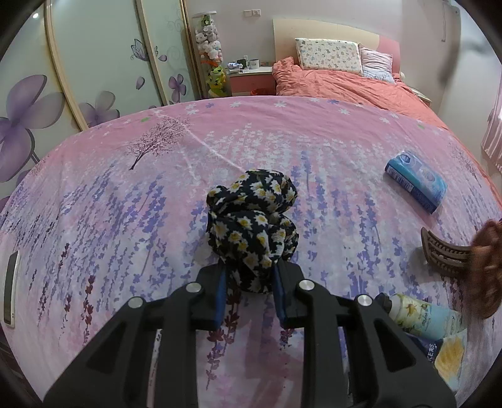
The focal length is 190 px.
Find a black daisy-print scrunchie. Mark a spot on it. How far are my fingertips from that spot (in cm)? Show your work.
Where the fingertips would meet: pixel (249, 255), depth ≈ 13.1 cm
Black daisy-print scrunchie: pixel (251, 220), depth ≈ 9.3 cm
Ahead = object depth - fingertip depth = 9.3 - 13.1 = -3.8 cm
Right of the fingertips ≈ 0.1 cm
Down from the fingertips ≈ -2.7 cm
Total distance = sqrt(ahead^2 + right^2 + down^2) = sqrt((-3.8)^2 + 0.1^2 + (-2.7)^2) = 4.7 cm
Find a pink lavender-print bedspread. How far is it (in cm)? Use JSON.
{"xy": [132, 201], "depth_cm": 17.7}
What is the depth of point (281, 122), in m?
0.247
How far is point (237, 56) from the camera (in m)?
1.608
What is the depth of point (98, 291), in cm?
11.4
